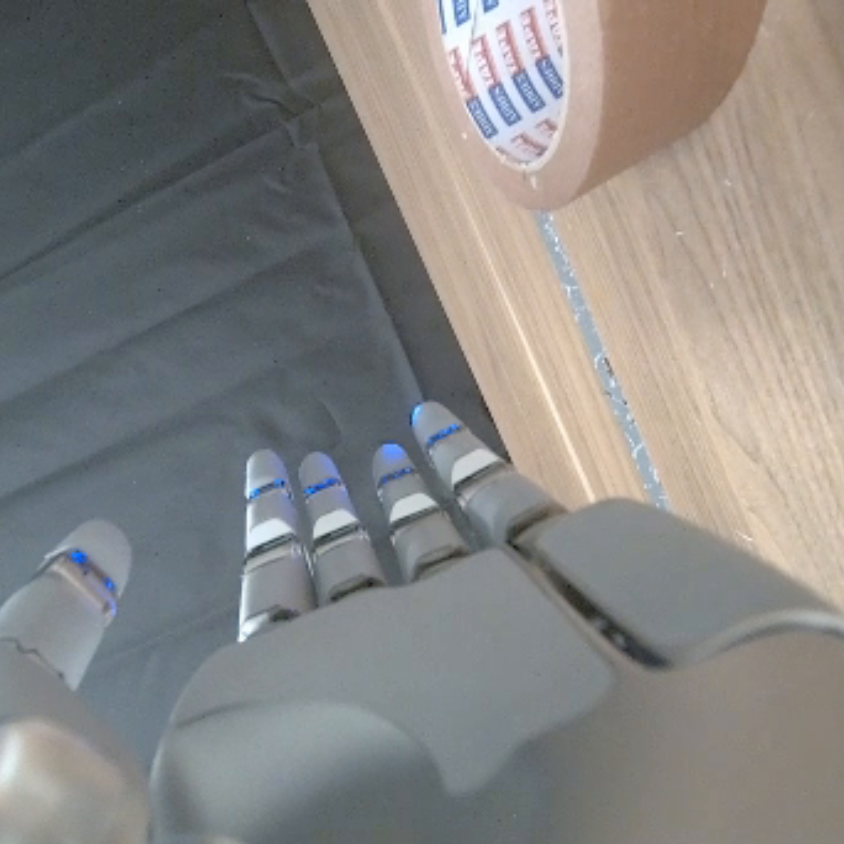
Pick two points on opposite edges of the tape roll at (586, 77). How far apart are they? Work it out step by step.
Real size ≈ 9.6 cm
Edge pixels: (447, 104), (716, 104)
Apparent size = 716 − 447 = 269 px
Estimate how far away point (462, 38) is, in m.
0.208
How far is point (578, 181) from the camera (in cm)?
17.1
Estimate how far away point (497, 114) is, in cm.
21.5
